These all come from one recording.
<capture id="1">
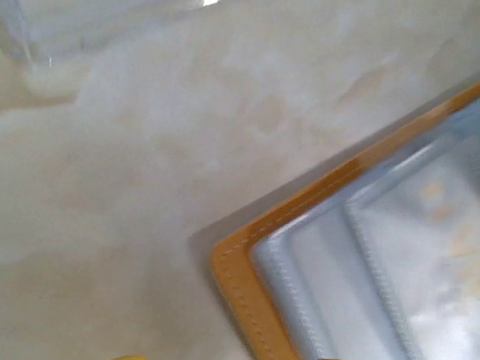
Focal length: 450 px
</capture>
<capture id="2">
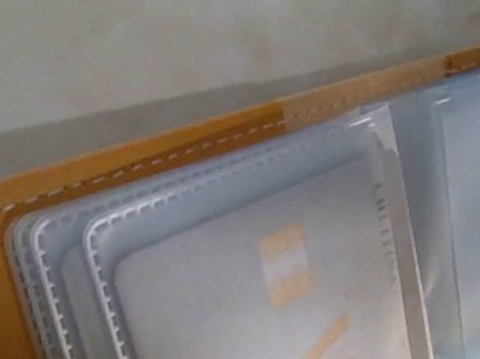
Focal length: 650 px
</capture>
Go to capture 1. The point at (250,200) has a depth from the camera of 0.13 m.
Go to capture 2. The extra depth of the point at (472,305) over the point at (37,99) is 0.04 m.
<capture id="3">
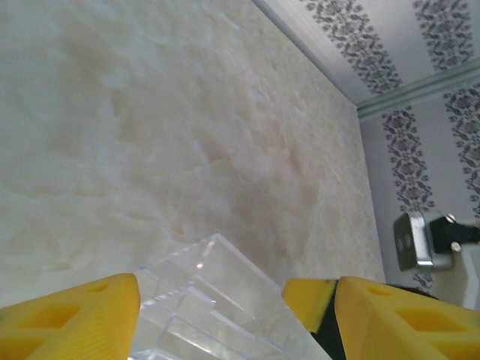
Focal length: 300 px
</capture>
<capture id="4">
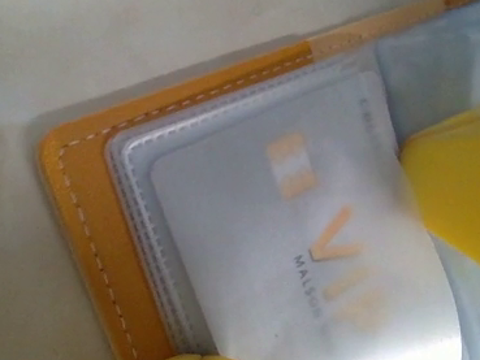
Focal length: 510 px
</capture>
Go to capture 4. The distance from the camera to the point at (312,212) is 0.10 m.
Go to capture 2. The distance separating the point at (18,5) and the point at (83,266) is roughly 0.04 m.
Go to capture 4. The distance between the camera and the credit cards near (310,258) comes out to 0.10 m.
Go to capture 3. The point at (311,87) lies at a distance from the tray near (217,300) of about 0.40 m.
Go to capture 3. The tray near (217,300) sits 0.25 m from the camera.
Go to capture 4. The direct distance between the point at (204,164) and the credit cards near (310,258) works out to 0.03 m.
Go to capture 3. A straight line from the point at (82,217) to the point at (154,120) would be 0.10 m long.
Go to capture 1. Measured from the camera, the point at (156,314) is 0.11 m away.
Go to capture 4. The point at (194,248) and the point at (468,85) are 0.08 m apart.
